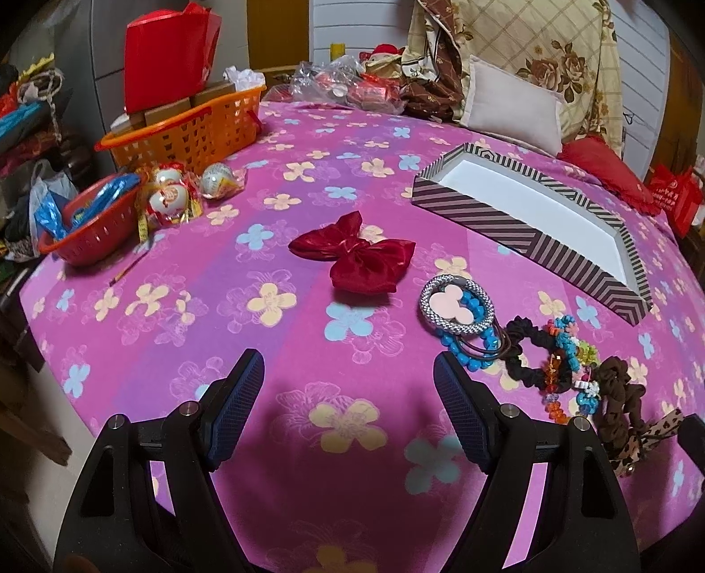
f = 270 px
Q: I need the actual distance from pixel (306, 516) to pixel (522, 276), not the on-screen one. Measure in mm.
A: Roughly 266 millimeters in a straight line.
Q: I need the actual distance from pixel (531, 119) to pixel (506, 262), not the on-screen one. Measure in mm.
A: Roughly 873 millimeters in a straight line.
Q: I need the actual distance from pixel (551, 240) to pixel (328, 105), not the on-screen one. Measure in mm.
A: Roughly 739 millimeters in a straight line.
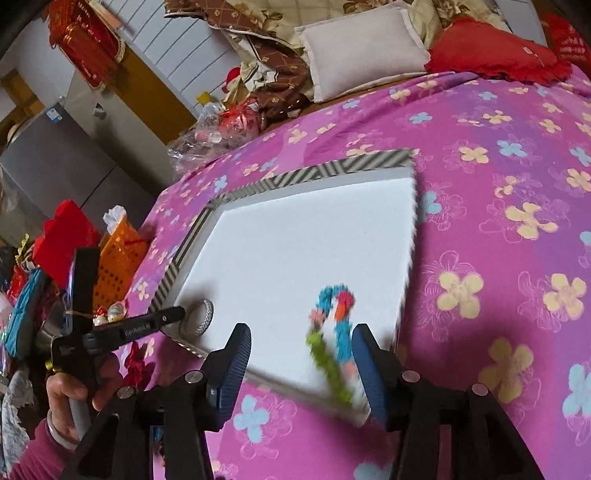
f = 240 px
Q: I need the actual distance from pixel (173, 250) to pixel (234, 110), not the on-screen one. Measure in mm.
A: Roughly 650 millimeters in a straight line.
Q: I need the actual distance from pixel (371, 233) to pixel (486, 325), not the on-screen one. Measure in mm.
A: Roughly 130 millimeters in a straight line.
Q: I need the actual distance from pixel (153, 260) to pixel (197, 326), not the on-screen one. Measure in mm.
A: Roughly 354 millimeters in a straight line.
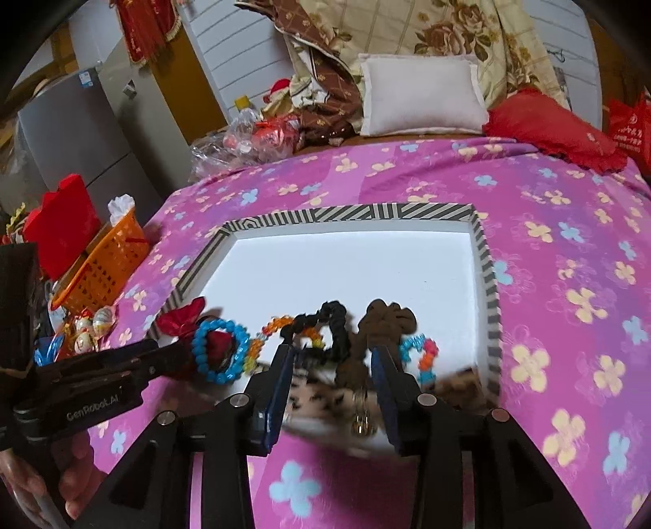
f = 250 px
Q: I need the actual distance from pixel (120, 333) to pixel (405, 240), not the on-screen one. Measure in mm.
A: Roughly 470 millimeters in a straight line.
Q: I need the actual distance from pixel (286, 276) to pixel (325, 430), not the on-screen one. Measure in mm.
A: Roughly 169 millimeters in a straight line.
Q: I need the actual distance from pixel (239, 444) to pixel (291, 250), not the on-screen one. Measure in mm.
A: Roughly 262 millimeters in a straight line.
